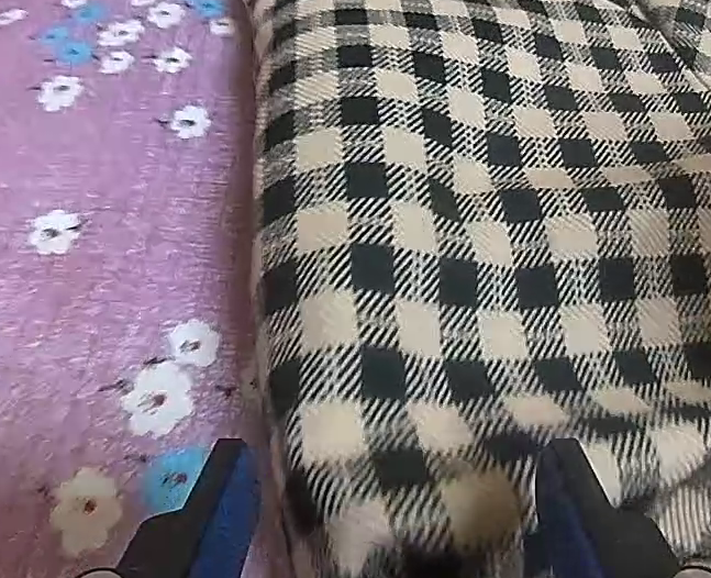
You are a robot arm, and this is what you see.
Is the spot at (491,2) nearer the camera than the spot at (299,489), or is it the reverse?
Answer: the spot at (299,489)
farther from camera: the checked garment at pixel (548,251) than the spot at (180,188)?
Answer: no
At what distance from the camera does the spot at (287,176) appear, in centimetres? Roughly is fine.
Answer: It's about 20 centimeters away.
How far is the checked garment at pixel (548,251) located from the spot at (491,2), in centimetres? Roughly is fine.
Answer: Looks like 13 centimeters.
Quick sanity check: the spot at (276,435) more than 7 centimeters out from the camera?
Answer: yes
Need the closer of the spot at (347,506) and the spot at (592,97) to the camera.
Answer: It looks like the spot at (347,506) is nearer.
Give an estimate of the distance between the spot at (347,506) and the spot at (180,188). [centimetres] Roughly is fine.
Answer: My estimate is 17 centimeters.
